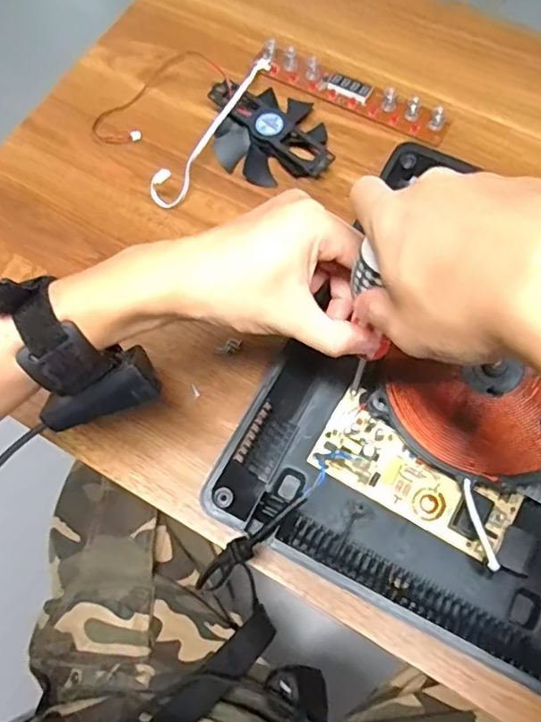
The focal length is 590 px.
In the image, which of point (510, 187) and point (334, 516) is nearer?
point (510, 187)

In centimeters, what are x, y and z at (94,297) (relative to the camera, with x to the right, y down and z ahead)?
(-9.3, -3.3, 31.1)

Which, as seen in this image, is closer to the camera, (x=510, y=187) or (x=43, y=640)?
(x=510, y=187)

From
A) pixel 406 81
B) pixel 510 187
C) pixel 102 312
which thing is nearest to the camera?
pixel 510 187

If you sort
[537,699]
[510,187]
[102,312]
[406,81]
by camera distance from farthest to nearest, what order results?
1. [406,81]
2. [537,699]
3. [102,312]
4. [510,187]

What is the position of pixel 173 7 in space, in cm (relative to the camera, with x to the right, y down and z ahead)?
(-10.3, -37.4, 62.7)

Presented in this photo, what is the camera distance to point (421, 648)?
1.322 ft

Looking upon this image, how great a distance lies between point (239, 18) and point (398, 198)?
503 millimetres

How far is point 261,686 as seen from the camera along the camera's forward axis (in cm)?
55.5

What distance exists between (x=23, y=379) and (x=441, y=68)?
50.8 cm

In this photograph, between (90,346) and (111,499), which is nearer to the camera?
(90,346)

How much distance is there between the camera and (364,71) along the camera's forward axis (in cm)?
58.6

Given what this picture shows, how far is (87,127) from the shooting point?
578 millimetres

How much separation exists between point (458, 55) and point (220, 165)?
0.271 meters

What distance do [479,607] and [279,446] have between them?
17.7 cm

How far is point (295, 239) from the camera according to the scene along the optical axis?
1.045 ft

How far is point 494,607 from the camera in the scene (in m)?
0.397

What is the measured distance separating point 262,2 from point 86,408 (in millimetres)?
516

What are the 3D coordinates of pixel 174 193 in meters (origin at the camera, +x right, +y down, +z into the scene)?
(-0.089, -0.156, 0.549)

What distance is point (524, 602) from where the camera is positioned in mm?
396

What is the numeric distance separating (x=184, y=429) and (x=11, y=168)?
0.308m

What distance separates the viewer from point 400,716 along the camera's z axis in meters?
0.556

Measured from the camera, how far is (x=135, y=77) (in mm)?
594
